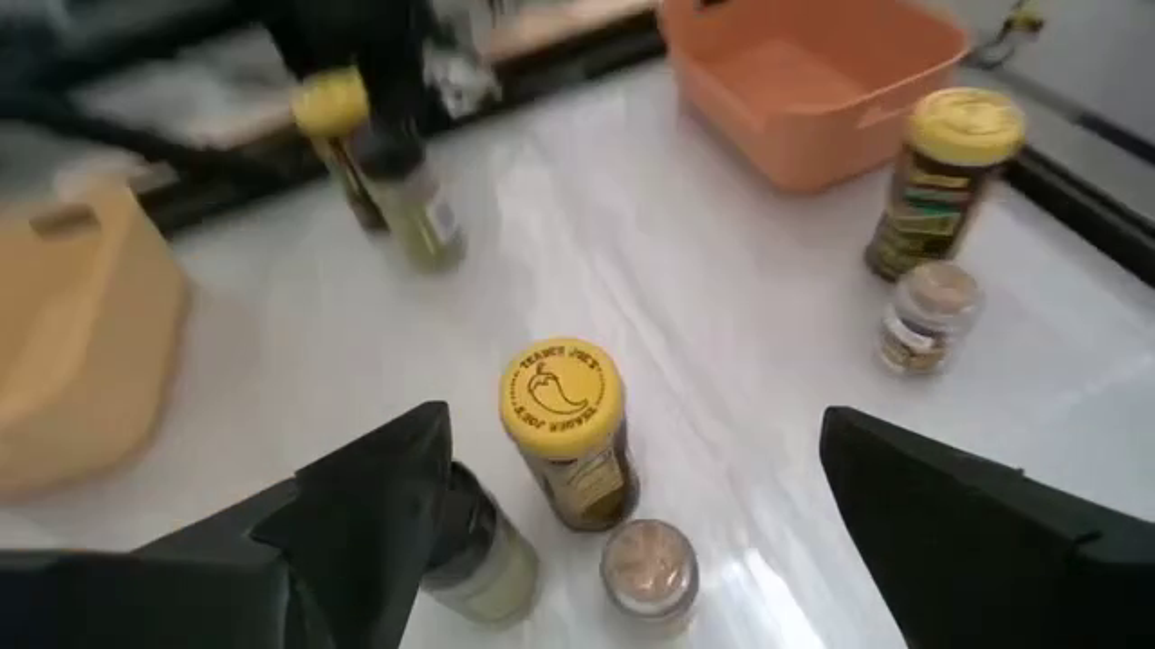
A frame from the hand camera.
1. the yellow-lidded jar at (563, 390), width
4.2 centimetres
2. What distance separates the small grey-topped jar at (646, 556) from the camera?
22.8 centimetres
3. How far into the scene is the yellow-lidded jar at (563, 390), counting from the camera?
22.3 centimetres
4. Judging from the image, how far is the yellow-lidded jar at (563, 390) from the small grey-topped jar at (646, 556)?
7.4 centimetres
